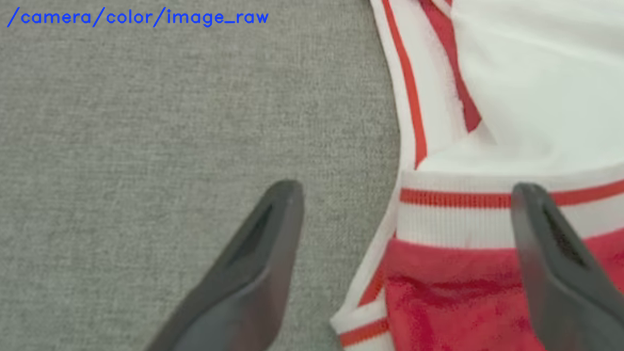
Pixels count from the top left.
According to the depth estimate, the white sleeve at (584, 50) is 167 mm from the camera.
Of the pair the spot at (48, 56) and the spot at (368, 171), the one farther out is the spot at (48, 56).
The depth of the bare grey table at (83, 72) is 195 mm.
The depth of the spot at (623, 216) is 133 mm.
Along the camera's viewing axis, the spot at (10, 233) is 160 mm out.
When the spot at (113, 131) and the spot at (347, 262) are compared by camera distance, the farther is the spot at (113, 131).
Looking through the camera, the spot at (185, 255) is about 153 mm away.
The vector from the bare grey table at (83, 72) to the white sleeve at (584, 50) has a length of 174 mm.
